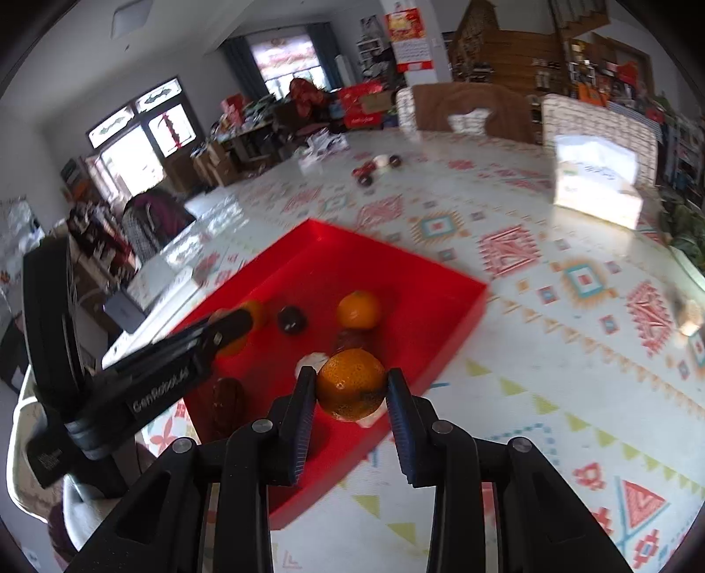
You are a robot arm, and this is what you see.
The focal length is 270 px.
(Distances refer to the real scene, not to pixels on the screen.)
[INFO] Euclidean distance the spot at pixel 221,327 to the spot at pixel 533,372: 21.8 cm
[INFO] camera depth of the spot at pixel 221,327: 15.6 cm
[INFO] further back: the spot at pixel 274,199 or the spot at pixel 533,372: the spot at pixel 274,199
